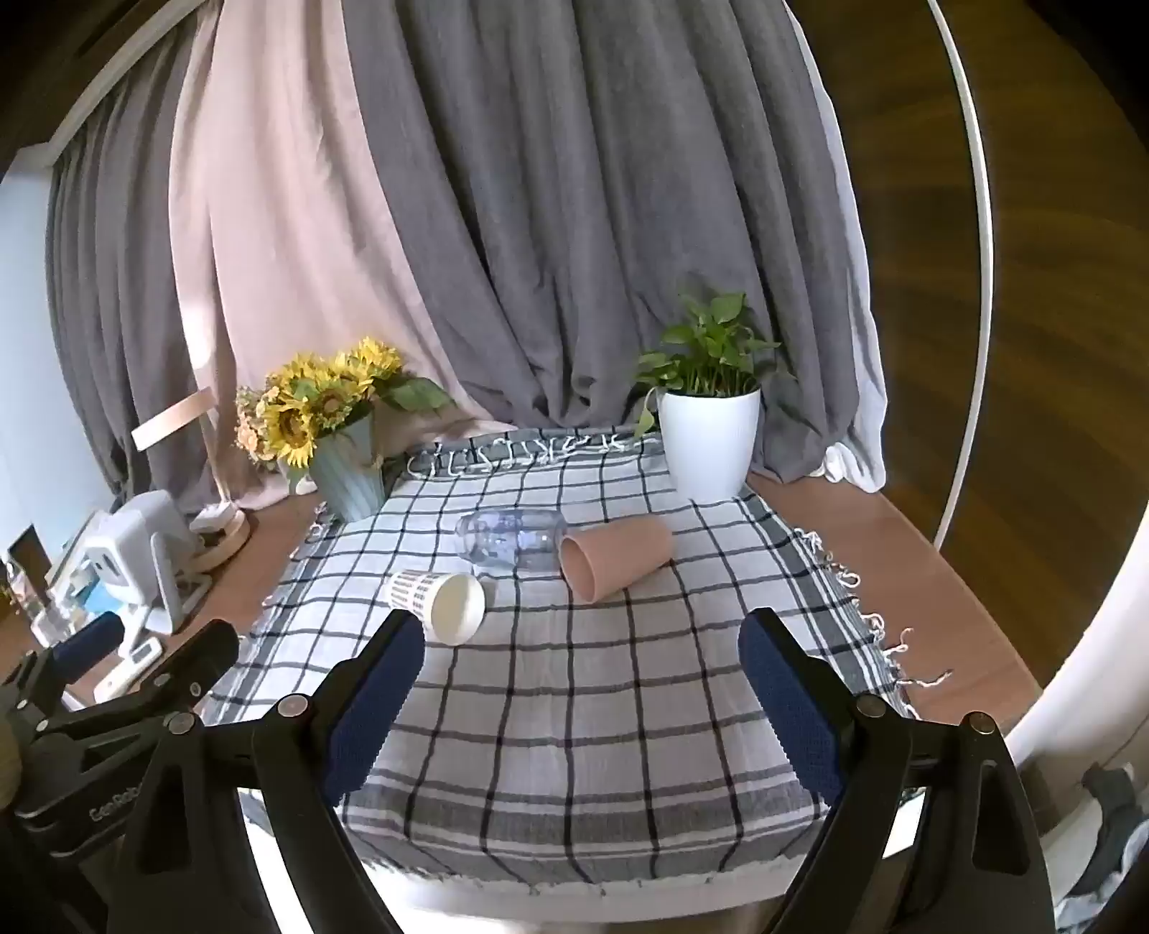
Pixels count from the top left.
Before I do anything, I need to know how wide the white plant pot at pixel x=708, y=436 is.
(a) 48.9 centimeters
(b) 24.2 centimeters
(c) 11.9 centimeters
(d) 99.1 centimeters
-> (c) 11.9 centimeters
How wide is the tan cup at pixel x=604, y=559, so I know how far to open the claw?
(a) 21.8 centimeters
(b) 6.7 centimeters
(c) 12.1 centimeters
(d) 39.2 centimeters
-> (b) 6.7 centimeters
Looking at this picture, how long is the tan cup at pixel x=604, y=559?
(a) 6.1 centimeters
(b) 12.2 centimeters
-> (b) 12.2 centimeters
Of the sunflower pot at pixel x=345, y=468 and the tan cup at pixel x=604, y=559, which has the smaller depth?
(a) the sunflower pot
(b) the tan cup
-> (b) the tan cup
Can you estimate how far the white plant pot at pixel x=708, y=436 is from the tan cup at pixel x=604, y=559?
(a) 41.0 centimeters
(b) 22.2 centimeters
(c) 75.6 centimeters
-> (b) 22.2 centimeters
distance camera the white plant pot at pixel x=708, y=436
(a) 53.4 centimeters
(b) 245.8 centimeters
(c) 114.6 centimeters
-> (a) 53.4 centimeters
